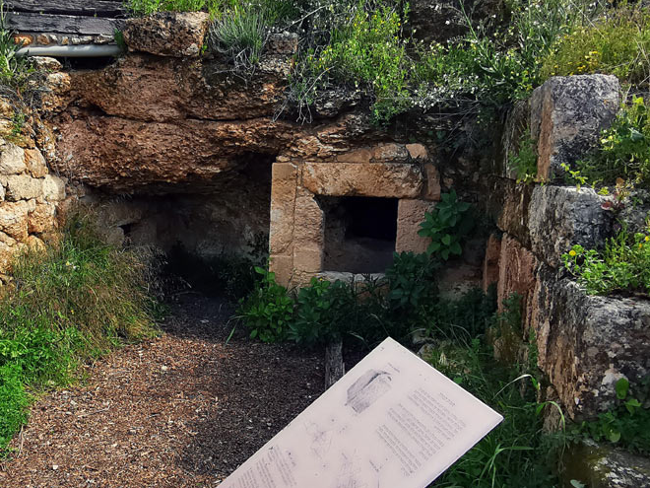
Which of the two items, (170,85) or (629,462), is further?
(170,85)

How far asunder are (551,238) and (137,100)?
358 cm

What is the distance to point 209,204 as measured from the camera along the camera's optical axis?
20.6 ft

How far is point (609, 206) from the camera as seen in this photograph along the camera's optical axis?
317 cm

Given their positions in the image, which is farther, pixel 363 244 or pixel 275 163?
pixel 363 244

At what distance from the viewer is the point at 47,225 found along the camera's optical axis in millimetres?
5029

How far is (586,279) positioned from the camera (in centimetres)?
290

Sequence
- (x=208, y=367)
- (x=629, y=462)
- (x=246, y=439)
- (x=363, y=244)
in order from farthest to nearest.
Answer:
(x=363, y=244)
(x=208, y=367)
(x=246, y=439)
(x=629, y=462)

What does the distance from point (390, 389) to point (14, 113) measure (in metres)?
4.21

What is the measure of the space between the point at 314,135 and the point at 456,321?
6.23ft

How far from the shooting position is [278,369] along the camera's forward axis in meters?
4.84

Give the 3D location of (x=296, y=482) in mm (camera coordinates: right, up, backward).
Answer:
(-90, -702, -1802)

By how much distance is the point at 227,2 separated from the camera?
5.56 m

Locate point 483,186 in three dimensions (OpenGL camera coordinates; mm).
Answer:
(1200, 448, -5091)

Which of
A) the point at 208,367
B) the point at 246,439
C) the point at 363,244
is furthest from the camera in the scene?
the point at 363,244

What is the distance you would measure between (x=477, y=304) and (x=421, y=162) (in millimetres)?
1240

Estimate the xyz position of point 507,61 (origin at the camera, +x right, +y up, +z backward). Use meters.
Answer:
(1.29, 1.33, -4.78)

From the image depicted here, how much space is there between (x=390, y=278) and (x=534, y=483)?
98.0 inches

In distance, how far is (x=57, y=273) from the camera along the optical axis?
4.67m

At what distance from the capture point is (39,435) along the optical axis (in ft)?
11.7

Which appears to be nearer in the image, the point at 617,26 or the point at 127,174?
the point at 617,26

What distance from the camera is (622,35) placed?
4129mm

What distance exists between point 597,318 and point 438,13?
384cm
